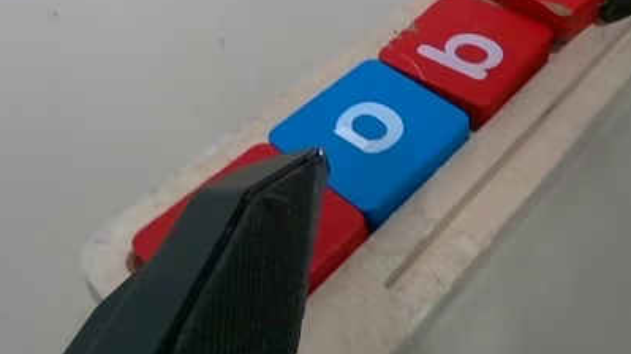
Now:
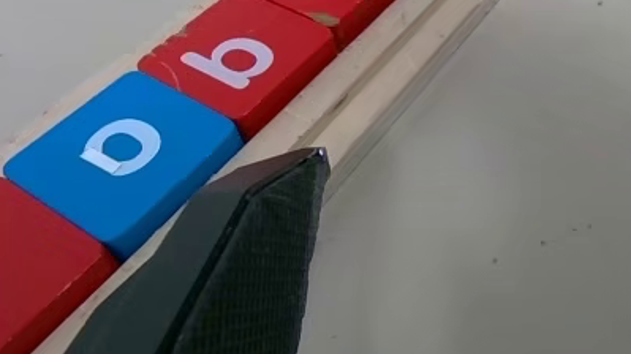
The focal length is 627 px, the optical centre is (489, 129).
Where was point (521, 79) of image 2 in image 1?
out of view
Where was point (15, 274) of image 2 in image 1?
hidden
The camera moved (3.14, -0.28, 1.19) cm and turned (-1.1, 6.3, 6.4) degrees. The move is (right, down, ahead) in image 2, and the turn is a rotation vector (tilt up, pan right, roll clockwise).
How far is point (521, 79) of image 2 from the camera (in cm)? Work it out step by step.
Same point in image 1: out of view, so can't triangulate
Depth ≈ 15.0 cm
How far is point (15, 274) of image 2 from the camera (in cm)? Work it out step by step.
Same point in image 1: hidden, so can't triangulate
Depth ≈ 10.5 cm
